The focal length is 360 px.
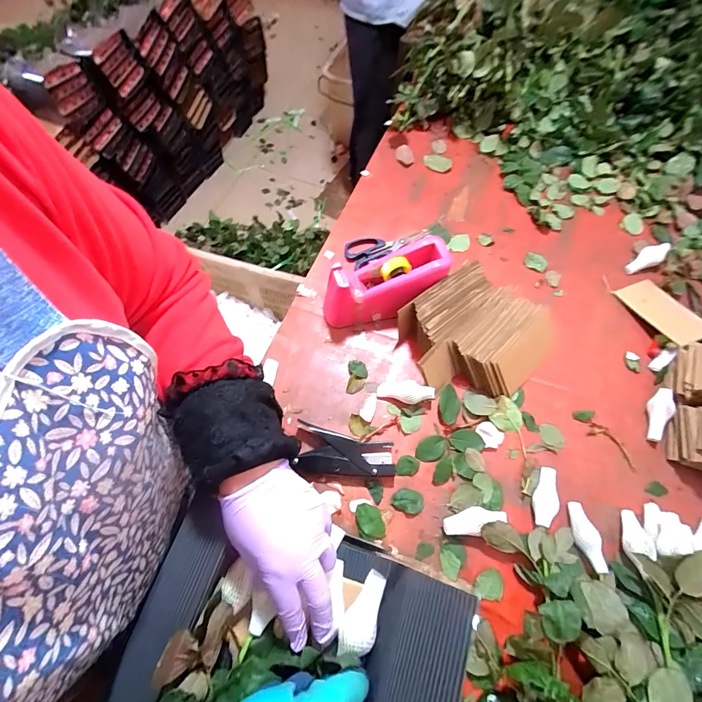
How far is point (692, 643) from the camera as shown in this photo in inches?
15.63

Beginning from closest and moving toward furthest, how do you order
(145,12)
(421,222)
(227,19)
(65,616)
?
(65,616) → (421,222) → (145,12) → (227,19)

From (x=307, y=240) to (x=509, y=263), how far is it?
1.093 m

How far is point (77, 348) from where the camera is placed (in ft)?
0.671

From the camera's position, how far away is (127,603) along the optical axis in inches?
11.61

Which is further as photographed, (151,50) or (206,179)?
(206,179)

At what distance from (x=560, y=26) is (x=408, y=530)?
0.960m

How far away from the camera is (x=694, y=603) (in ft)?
1.336

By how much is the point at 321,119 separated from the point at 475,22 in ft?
4.488

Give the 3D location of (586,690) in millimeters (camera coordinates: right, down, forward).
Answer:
(261, 377, 404)

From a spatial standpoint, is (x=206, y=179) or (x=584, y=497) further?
(x=206, y=179)

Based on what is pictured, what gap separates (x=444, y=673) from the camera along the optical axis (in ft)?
0.846

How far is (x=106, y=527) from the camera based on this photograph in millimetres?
239

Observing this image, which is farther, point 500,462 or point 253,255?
point 253,255

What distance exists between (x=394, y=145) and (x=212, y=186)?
1360mm

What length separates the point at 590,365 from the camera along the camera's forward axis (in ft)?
1.944

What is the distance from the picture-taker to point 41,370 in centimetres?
18.9

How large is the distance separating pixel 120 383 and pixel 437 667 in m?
0.295

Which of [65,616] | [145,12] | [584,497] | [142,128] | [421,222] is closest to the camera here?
[65,616]

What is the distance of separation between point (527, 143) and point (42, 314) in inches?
36.32

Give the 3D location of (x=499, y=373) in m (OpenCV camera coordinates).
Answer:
(0.221, 0.034, 0.541)

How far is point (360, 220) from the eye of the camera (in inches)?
29.51

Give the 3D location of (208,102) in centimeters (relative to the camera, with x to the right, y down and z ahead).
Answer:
(-61.1, -106.5, 155.9)
